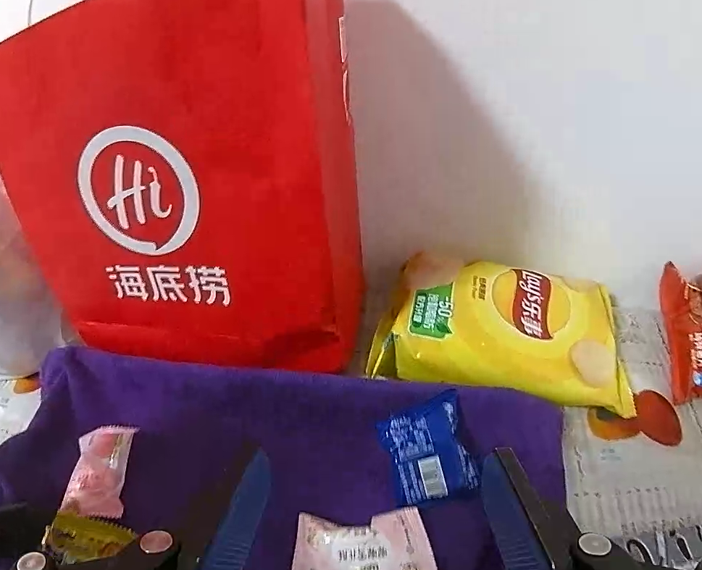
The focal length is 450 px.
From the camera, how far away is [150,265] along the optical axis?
10.35 inches

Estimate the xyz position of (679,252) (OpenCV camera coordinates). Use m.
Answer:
(0.295, -0.040, 0.325)

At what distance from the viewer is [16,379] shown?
33.1cm

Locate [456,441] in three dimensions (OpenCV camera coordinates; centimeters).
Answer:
(5.9, 8.8, 23.7)

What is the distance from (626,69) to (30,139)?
393 millimetres

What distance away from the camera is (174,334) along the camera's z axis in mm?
295

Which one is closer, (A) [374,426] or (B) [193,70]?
(B) [193,70]

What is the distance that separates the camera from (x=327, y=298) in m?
0.255

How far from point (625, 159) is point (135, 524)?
1.402 feet

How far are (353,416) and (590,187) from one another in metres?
0.248

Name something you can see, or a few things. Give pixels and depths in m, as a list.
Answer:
- purple towel (309,422): 0.268 m
- small blue packet (429,447): 0.235 m
- red paper bag (193,169): 0.217 m
- yellow snack packet (88,534): 0.173 m
- pink peach packet (101,476): 0.229 m
- pale pink packet (364,560): 0.191 m

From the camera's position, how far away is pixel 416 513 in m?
0.220

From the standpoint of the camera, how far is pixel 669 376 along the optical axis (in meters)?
0.295

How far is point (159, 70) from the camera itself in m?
0.183

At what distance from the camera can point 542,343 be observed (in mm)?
281

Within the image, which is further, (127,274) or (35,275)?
(35,275)

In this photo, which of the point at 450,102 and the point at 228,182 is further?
the point at 450,102

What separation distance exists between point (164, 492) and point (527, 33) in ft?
1.247
